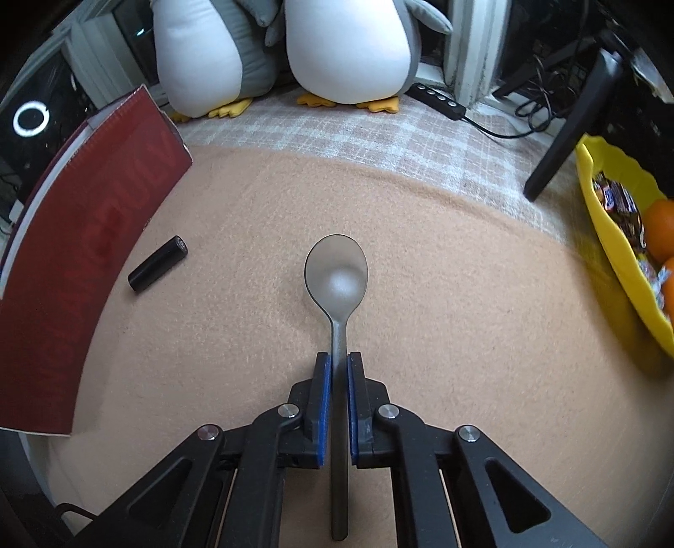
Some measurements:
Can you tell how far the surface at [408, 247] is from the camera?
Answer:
about 15.0 cm
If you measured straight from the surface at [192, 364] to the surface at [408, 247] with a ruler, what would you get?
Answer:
about 15.0 cm
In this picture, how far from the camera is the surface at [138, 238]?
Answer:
about 18.1 cm
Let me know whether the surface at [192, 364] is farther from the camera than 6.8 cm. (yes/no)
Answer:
yes
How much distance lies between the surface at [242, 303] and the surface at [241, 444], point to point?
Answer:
about 9.7 cm
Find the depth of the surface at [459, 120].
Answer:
about 19.7 cm
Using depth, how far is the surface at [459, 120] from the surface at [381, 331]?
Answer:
about 22.4 cm
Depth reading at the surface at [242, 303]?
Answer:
about 14.8 cm
